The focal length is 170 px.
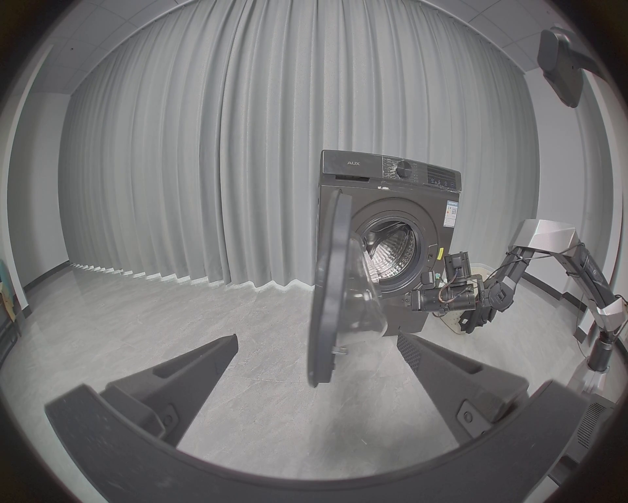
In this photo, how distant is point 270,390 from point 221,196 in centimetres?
112.4

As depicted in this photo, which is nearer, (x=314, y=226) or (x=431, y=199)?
(x=431, y=199)

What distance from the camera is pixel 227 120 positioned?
0.86 m

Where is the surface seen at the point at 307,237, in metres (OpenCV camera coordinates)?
(-0.043, -0.093, 1.157)

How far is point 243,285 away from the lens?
50.54 inches

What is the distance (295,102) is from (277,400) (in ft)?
5.22

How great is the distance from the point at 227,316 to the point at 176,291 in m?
0.58

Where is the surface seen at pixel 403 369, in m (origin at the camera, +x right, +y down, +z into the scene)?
(0.399, 0.531, 0.609)

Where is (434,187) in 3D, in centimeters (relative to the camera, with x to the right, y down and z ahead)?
(46.5, -24.6, 54.8)

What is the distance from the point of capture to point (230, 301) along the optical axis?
1.07 m

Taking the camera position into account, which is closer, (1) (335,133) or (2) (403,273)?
(2) (403,273)

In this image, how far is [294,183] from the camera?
3.474 ft

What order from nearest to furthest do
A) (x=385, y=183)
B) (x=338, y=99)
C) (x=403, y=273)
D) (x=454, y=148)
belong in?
(x=385, y=183), (x=403, y=273), (x=338, y=99), (x=454, y=148)

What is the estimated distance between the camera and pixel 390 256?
2.963ft

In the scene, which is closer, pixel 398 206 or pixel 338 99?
pixel 398 206

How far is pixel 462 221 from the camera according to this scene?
3.879ft

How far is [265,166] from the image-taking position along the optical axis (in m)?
1.03

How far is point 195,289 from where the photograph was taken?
45.59 inches

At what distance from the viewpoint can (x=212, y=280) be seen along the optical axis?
1225 millimetres

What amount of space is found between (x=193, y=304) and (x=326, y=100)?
64.60 inches

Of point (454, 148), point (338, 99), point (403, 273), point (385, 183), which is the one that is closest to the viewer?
point (385, 183)

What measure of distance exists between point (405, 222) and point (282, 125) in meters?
0.92

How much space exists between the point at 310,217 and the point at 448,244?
0.81 metres
